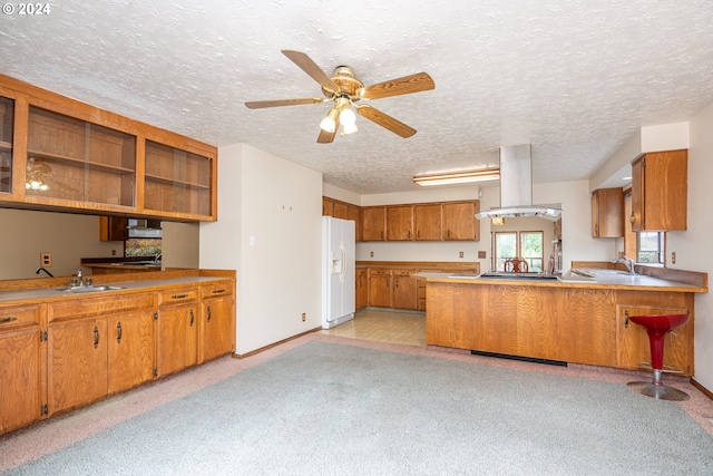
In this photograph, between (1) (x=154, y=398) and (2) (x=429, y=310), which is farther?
(2) (x=429, y=310)

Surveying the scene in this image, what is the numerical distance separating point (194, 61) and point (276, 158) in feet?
7.09

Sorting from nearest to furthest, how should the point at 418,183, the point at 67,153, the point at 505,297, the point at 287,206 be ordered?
the point at 67,153, the point at 505,297, the point at 287,206, the point at 418,183

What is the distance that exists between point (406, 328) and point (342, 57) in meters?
4.12

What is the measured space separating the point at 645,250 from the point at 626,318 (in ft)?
6.11

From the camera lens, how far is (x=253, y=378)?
3.17 m

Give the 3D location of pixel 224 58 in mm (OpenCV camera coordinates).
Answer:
(-794, -1079, 2086)

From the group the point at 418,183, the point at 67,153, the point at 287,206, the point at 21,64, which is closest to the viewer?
the point at 21,64

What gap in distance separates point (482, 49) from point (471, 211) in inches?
174

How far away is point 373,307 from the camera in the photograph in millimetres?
6820

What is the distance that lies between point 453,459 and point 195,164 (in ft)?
11.7

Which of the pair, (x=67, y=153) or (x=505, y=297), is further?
(x=505, y=297)

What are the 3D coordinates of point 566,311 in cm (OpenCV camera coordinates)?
(211, 74, 348)

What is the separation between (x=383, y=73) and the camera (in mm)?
2266

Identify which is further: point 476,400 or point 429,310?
point 429,310

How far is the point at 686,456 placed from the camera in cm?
199

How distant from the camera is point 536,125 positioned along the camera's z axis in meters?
3.24

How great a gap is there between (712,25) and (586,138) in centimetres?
191

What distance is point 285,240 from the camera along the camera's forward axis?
4.45 m

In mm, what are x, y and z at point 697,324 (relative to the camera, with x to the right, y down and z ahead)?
(2945, 749, 2990)

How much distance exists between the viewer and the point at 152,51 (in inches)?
79.5

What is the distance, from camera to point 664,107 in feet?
9.24

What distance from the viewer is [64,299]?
242 cm
